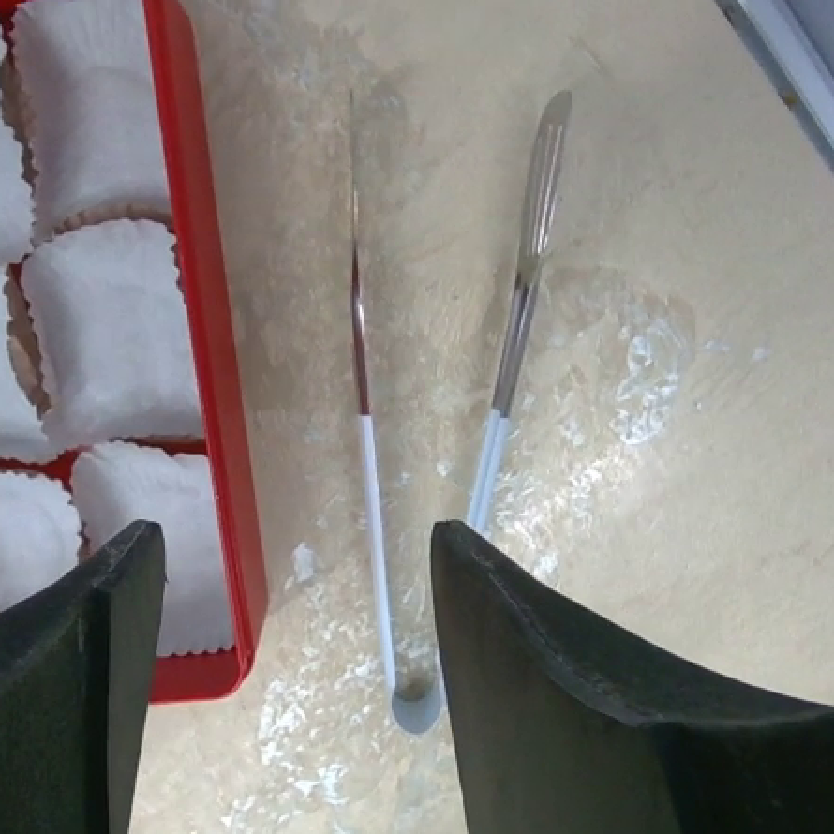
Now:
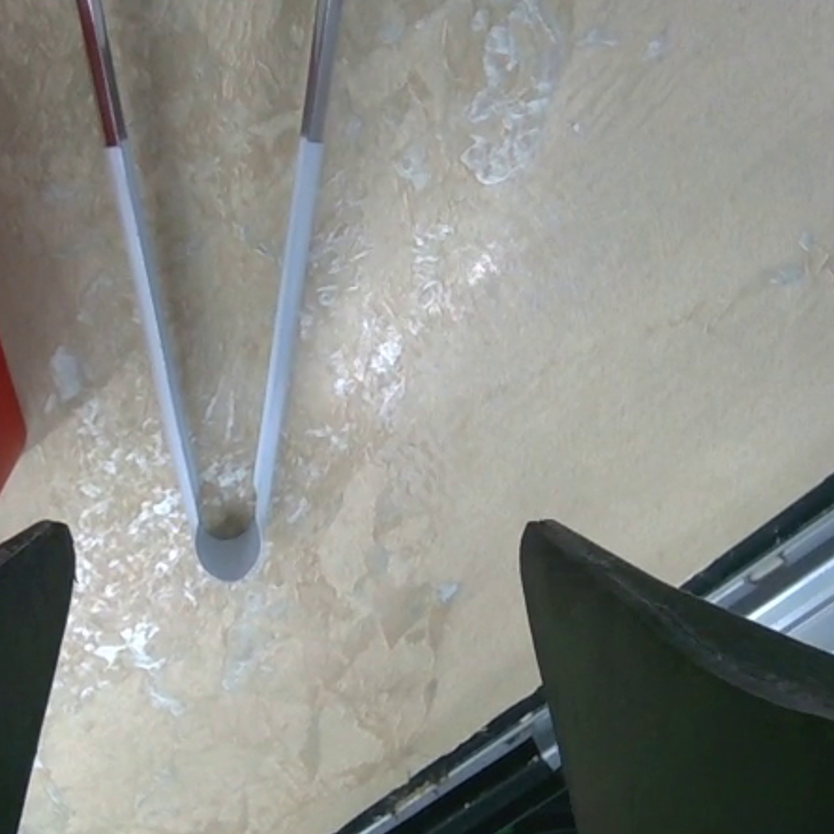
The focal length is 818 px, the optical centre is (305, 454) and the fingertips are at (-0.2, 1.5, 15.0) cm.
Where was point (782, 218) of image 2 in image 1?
out of view
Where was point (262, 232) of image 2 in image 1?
[458, 470]
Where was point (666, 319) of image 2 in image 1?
[777, 552]
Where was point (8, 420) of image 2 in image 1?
[262, 593]
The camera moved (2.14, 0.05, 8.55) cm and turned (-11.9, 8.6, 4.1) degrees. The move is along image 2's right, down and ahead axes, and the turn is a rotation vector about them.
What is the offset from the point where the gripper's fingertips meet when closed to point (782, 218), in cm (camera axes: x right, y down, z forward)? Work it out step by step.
In image 1: out of view, so can't triangulate
Depth by eye ≈ 25.0 cm
Right of the camera ≈ 14.8 cm
Down from the camera ≈ -7.3 cm
Offset = (right, down, depth) - fingertips = (14.8, -7.3, 25.0) - (-0.2, 1.5, 15.0) = (15.0, -8.8, 10.0) cm
Would closing now pinch that exact spot? no
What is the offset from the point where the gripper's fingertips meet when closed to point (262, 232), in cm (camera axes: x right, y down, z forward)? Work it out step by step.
In image 1: (458, 470)
Lens distortion: small
Corrected for the turn = (458, 470) rotated by (11.9, -8.6, -4.1) degrees = (329, 293)
Disparity in x = 329 - 262 = 67 px
Pixels from centre = 329 - 305 = 24 px
Depth = (focal length * move right - pixels from centre * move ahead) / disparity = (818 * 2.14 - 24 * 8.55) / 67 = (1750.52 - 205.2) / 67 = 1545.32 / 67 = 23.1 cm
Right of the camera = (x - centre x) * depth / focal length = (262 - 305) * 23.1 / 818 = -1.2 cm
Down from the camera = (y - centre y) * depth / focal length = (232 - 454) * 23.1 / 818 = -6.3 cm
Offset = (right, down, depth) - fingertips = (-1.2, -6.3, 23.1) - (-0.2, 1.5, 15.0) = (-1.0, -7.8, 8.1) cm
Would closing now pinch that exact spot? no
